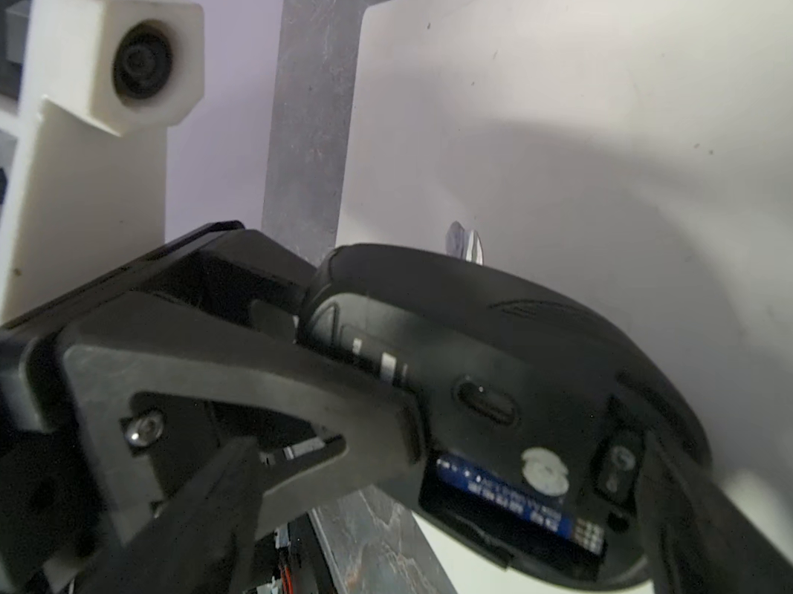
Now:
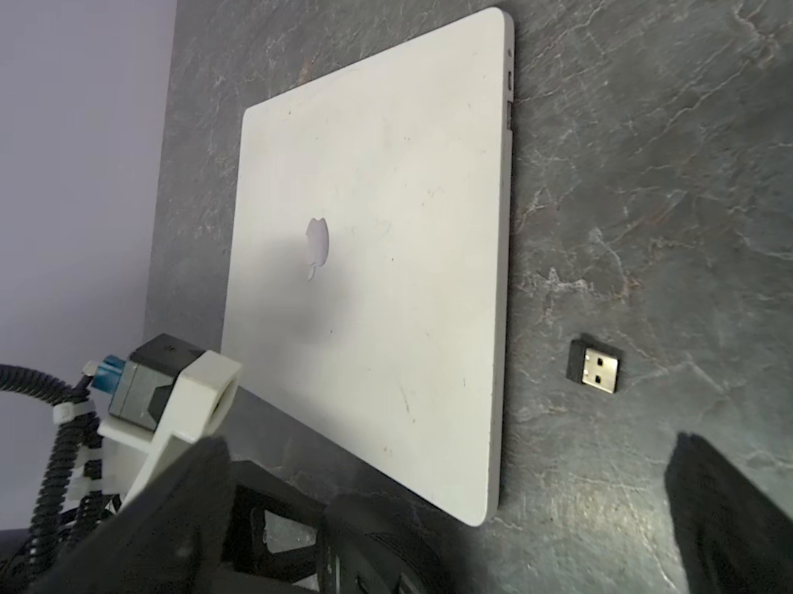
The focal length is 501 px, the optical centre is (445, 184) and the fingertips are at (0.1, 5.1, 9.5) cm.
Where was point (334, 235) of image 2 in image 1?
[488, 254]
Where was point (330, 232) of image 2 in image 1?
[482, 251]
